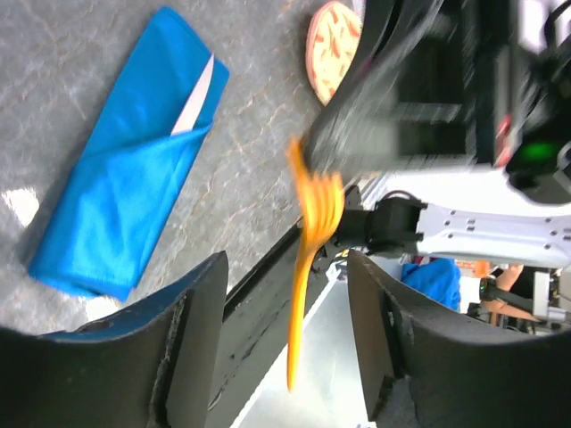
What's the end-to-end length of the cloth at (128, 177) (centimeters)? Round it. around 26 centimeters
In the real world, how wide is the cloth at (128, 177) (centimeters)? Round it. around 8 centimeters
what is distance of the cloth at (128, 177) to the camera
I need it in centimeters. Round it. around 28 centimeters
